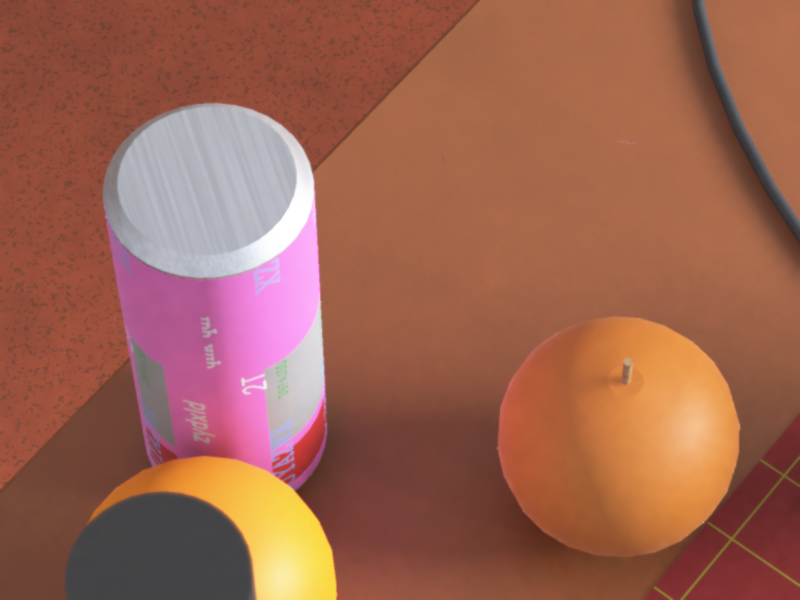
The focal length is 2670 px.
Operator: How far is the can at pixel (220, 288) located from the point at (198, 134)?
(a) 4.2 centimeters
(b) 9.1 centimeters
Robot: (a)
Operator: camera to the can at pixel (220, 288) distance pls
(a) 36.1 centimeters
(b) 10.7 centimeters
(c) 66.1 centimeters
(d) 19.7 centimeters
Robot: (c)
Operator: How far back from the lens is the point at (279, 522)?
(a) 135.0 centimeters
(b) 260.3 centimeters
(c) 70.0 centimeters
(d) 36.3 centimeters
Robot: (c)
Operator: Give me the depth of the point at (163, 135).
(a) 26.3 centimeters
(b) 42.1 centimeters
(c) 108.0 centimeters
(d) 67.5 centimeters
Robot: (d)
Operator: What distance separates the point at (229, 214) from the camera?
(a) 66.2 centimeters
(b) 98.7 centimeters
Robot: (a)
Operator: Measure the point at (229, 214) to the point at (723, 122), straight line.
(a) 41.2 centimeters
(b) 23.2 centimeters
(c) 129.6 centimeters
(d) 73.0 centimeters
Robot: (b)
